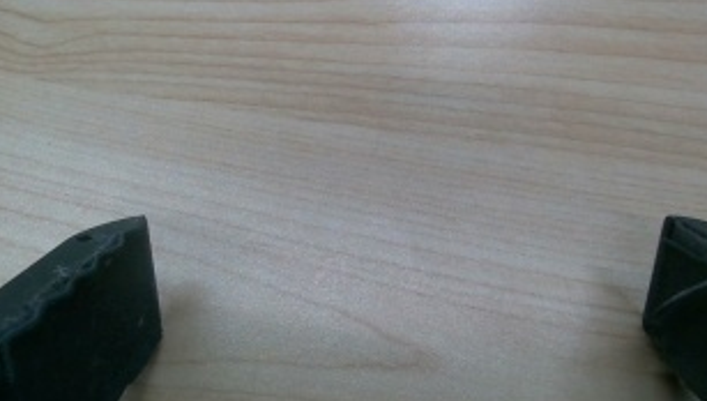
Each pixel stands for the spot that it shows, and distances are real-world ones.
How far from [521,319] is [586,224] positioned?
0.098 feet

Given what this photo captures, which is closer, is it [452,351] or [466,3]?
[452,351]

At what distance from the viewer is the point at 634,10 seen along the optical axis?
0.485 ft

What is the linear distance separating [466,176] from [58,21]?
0.428 ft

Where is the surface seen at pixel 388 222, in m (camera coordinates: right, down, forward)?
(0.009, 0.005, 0.124)

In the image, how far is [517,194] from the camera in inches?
4.99

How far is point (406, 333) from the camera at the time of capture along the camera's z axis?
11.3cm

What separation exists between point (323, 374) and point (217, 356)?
0.95 inches

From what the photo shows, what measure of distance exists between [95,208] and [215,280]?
38mm

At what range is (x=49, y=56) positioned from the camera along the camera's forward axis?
0.147 metres

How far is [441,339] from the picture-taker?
112mm

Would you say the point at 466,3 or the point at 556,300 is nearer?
the point at 556,300

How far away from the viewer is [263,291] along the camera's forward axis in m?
0.118

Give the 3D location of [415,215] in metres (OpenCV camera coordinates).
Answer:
(0.016, 0.004, 0.125)

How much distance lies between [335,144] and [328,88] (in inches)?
0.70

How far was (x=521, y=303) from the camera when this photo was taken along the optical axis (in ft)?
0.379

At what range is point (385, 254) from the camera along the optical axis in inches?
4.76

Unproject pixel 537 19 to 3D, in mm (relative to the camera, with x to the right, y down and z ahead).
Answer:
(55, -54, 148)

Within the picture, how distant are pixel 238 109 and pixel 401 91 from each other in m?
0.046

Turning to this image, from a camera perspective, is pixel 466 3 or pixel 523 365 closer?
pixel 523 365

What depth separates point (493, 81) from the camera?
0.459 feet
